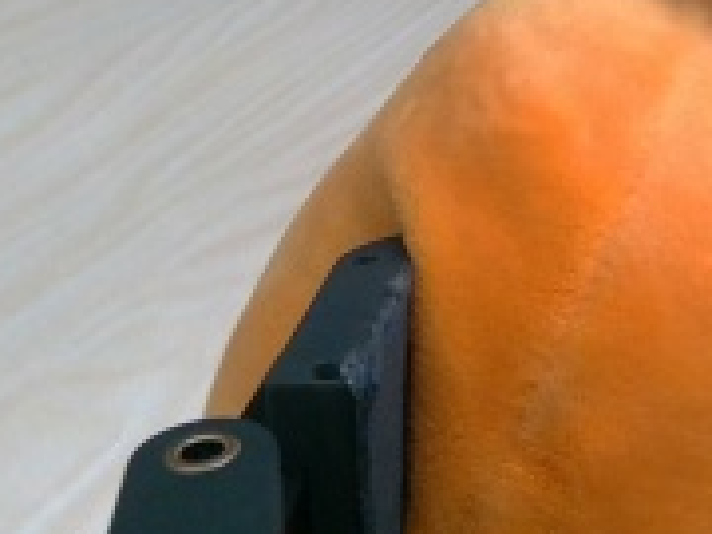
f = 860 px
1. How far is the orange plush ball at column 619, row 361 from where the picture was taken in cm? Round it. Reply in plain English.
The orange plush ball at column 619, row 361 sits about 8 centimeters away.
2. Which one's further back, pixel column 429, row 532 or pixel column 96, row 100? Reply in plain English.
It would be pixel column 96, row 100.
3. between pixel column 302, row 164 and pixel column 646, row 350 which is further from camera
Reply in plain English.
Pixel column 302, row 164, I'd say.
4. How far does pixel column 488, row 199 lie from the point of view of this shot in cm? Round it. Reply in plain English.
Maybe 9 centimeters.
